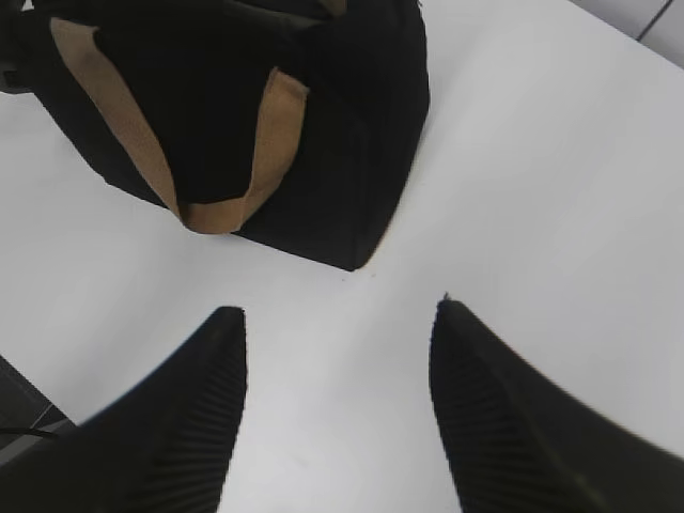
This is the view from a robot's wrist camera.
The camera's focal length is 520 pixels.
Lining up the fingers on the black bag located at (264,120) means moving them 3.9 cm left and 1.0 cm up.
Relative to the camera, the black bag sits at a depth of 29.8 cm.
